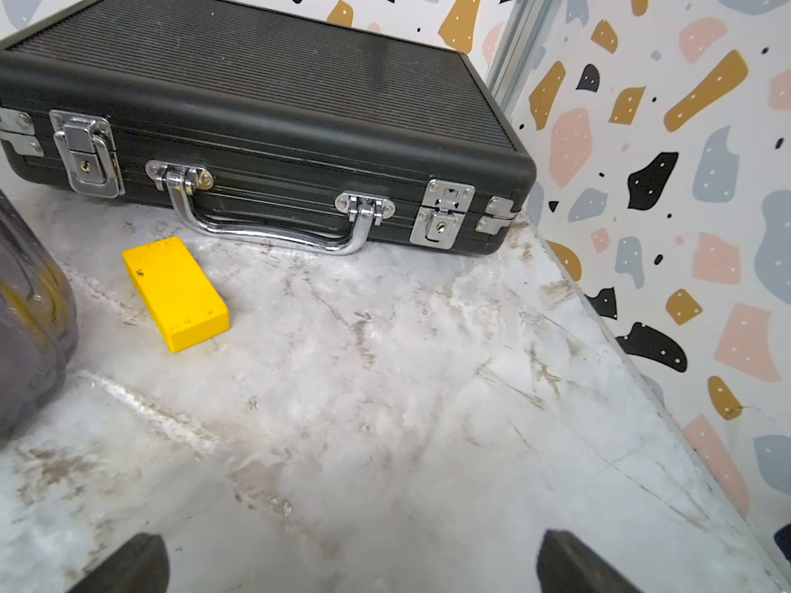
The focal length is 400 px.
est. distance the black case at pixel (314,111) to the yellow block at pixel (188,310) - 11.8 centimetres
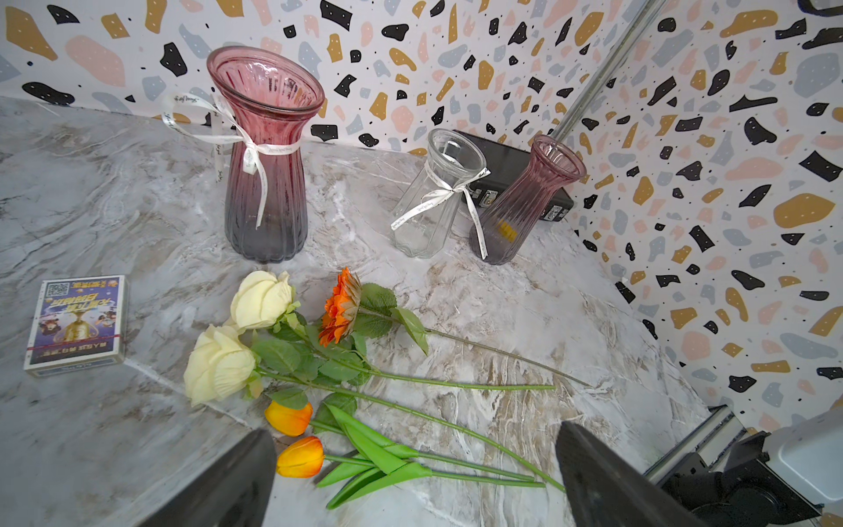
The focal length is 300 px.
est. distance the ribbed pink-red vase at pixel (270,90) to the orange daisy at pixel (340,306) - 21.8 centimetres
